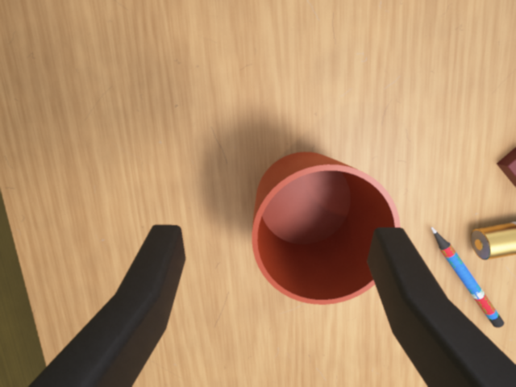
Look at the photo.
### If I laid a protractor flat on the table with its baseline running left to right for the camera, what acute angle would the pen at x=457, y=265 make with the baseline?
52°.

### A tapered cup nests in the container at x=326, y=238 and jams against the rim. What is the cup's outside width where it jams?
0.081 m.

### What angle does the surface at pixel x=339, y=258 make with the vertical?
3°.

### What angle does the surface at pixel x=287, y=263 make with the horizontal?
87°.

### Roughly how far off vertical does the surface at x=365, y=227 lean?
3°.

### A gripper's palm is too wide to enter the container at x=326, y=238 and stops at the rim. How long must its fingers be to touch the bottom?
0.079 m.

